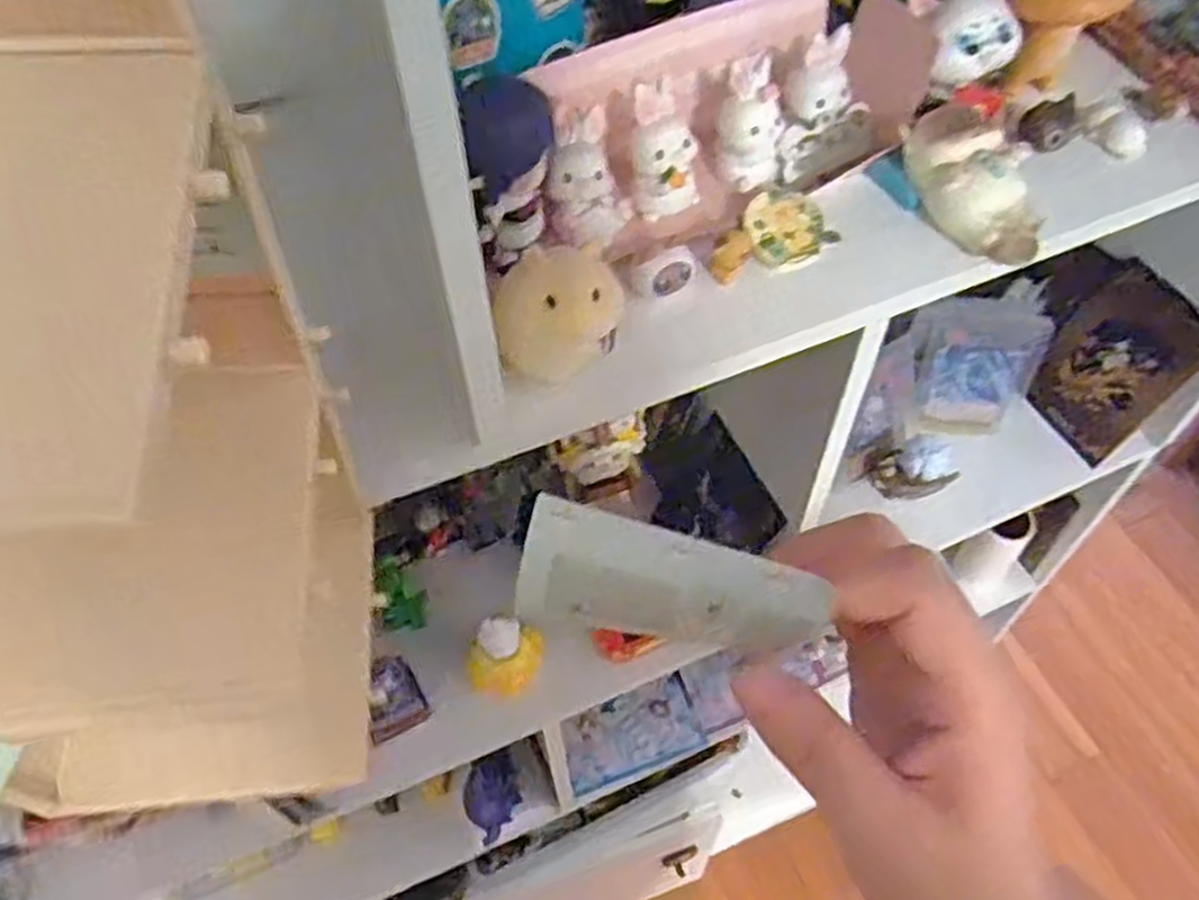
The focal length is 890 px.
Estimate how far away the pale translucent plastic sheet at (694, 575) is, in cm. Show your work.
Edge pixels: (522, 549), (832, 627)
True span: about 7.8 cm
Apparent span = sqrt((832 - 522)^2 + (627 - 549)^2) = 320 px
Depth = focal length * true span / apparent span = 890 * 7.8 / 320 = 21.7 cm
